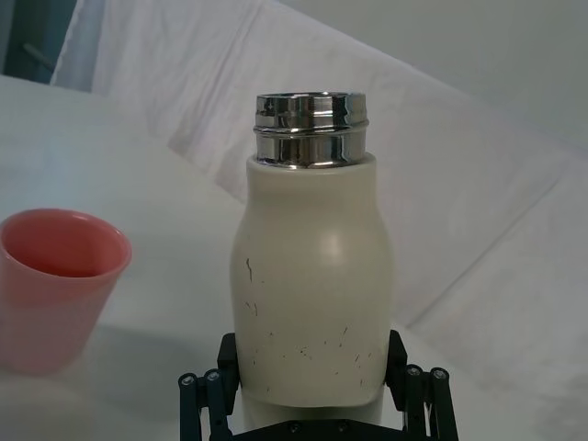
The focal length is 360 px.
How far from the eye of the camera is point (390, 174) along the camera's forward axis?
53.6 centimetres

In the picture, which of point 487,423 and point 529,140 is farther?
point 529,140

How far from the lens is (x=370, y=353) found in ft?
0.454

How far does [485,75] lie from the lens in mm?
681

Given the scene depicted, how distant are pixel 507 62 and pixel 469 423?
616mm

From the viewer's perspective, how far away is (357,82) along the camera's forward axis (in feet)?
1.814

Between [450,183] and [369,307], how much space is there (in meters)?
0.424

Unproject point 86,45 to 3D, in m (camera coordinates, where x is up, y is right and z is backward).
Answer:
(0.410, -0.476, -0.811)

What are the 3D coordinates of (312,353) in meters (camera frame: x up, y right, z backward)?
(-0.045, 0.006, -0.129)

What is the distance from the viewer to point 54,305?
7.51 inches

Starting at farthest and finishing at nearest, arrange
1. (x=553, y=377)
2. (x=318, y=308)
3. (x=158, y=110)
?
1. (x=158, y=110)
2. (x=553, y=377)
3. (x=318, y=308)

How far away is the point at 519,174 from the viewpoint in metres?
0.463

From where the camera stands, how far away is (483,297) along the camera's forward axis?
0.493 m

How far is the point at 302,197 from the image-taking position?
116mm

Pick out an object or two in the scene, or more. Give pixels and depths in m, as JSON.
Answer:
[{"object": "cream bottle", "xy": [312, 304], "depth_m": 0.122}]

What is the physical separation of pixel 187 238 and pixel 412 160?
0.329 meters

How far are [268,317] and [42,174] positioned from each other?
0.399m

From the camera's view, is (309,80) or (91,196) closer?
(91,196)
